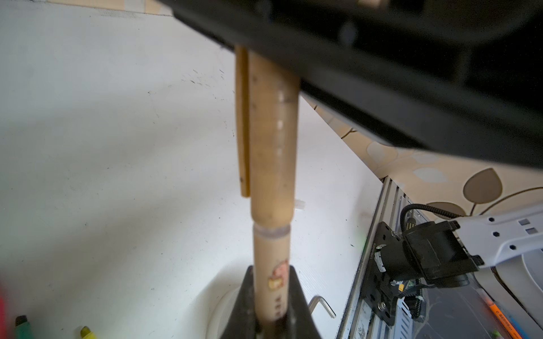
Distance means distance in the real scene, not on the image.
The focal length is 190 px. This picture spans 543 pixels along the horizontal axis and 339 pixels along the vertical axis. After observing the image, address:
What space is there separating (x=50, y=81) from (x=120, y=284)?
0.284 m

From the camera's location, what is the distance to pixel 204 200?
0.284 m

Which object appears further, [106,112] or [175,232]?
[106,112]

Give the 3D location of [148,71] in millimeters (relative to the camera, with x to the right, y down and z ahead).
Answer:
(-234, -175, 361)

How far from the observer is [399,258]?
1.121 ft

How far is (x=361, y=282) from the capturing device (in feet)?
1.127

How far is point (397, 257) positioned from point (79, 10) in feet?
2.406

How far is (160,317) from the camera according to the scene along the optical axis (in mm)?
197

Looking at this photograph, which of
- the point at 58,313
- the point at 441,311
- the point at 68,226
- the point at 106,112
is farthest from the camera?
the point at 441,311

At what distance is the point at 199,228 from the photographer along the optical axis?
0.259 metres

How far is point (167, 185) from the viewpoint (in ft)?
0.883

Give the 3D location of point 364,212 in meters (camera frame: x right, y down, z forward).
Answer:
(0.226, 0.096, 0.458)

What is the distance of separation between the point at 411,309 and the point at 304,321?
1.481 feet

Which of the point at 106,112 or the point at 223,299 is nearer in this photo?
the point at 223,299

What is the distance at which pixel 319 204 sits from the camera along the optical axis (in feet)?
1.299

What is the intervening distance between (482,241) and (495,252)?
1.5 centimetres

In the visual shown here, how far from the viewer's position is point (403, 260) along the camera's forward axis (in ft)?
1.098
